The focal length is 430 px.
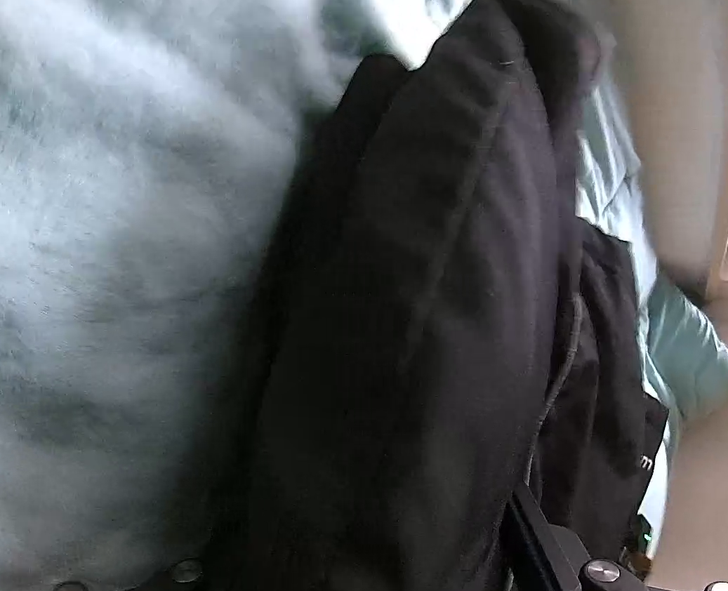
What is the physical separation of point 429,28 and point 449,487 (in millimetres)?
218

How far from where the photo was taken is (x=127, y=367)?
9.7 cm

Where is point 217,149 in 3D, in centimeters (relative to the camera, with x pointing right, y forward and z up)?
(-4.2, 11.5, 4.3)

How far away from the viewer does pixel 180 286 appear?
0.357 ft

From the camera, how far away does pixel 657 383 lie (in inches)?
30.57

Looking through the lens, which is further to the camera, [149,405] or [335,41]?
[335,41]

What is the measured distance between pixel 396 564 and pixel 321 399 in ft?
0.110

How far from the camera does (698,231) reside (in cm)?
69.7

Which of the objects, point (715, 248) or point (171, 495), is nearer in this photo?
point (171, 495)

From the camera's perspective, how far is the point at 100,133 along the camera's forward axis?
0.286 feet

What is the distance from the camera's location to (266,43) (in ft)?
0.404

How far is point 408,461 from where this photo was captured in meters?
0.070

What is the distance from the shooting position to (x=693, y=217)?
675 mm

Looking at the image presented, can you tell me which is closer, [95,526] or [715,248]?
[95,526]

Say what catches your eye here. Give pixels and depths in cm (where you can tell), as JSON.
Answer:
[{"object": "pale green bedspread", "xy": [31, 230]}, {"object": "green pillow", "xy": [691, 349], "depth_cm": 75.7}]

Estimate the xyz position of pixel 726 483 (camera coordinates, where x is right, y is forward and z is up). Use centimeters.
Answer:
(95.1, 76.3, -45.1)

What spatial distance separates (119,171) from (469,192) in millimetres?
82

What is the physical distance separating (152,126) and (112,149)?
13 mm
